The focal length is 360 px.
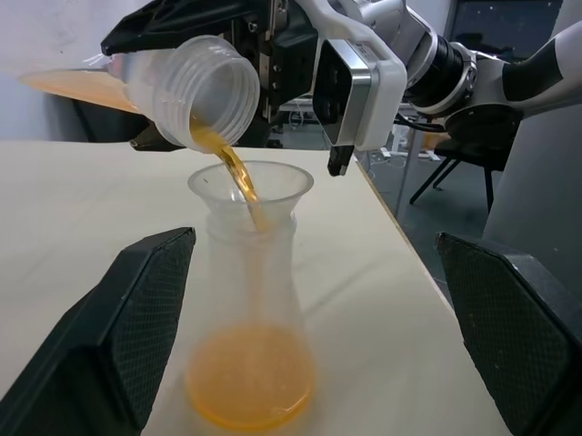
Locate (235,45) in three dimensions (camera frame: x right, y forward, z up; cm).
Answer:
(-2.3, 14.9, 7.3)

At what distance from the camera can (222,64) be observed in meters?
0.13

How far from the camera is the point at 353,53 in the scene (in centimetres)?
14.1

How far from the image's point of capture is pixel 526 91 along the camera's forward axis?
29.1cm

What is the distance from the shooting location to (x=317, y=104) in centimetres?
16.7

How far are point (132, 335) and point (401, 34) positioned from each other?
0.936 ft

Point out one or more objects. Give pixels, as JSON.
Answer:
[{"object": "bottle", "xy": [249, 319]}, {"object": "orange liquid", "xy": [238, 173]}]

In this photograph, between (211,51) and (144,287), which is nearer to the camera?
(144,287)

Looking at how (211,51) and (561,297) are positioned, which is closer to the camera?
(561,297)

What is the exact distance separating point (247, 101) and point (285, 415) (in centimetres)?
17.8

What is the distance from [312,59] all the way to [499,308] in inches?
4.95

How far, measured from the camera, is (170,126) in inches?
5.52

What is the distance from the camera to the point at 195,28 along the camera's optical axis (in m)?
0.13

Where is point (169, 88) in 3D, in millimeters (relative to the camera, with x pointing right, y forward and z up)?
(-45, 132, 49)

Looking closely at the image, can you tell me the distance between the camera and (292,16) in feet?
0.49

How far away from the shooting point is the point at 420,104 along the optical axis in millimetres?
305

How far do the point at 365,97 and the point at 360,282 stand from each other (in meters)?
0.23

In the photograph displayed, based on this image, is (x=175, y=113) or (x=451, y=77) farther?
(x=451, y=77)
